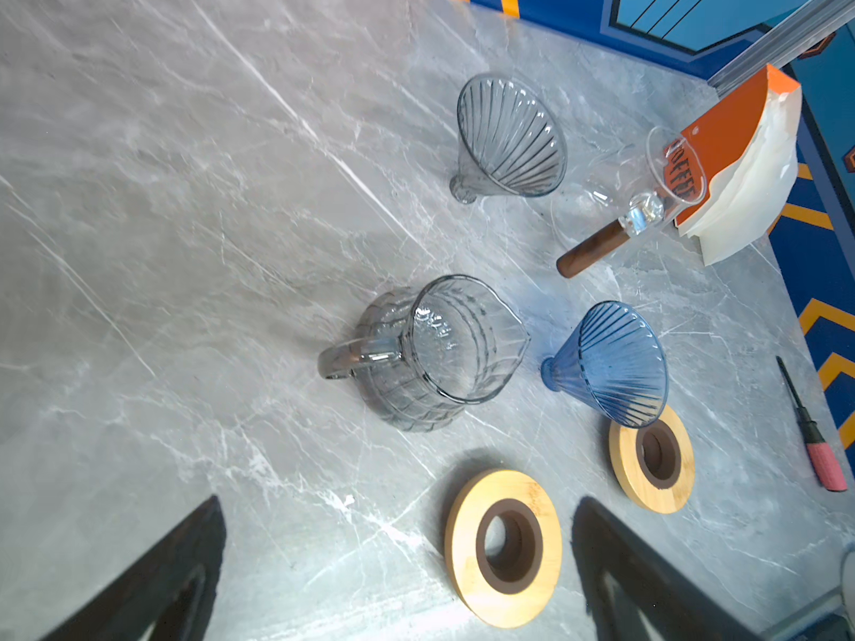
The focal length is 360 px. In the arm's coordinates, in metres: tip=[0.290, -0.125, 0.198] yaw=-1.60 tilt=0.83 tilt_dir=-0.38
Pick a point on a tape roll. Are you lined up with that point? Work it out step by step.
Tape roll: at (505, 586)
Where the gripper would land if lowered vertically: (307, 465)
Gap right in the picture: about 0.145 m
Gap up in the picture: about -0.081 m
Picture right, in the arm's axes = (cos(yaw), sin(yaw)) = (cos(-1.60), sin(-1.60)) = (-0.029, -1.000)
Picture up, in the arm's axes = (-sin(yaw), cos(yaw)) = (1.000, -0.029)
Move = gap right * picture right + gap up * picture up = 0.145 * (-0.029, -1.000) + (-0.081) * (1.000, -0.029) = (-0.085, -0.143) m
Target = tip + move = (0.290, -0.125) + (-0.085, -0.143) = (0.205, -0.268) m
Distance to move = sqrt((-0.085)^2 + (-0.143)^2) = 0.166 m
Lined up (within 0.02 m)? 0.166 >= 0.02, so no
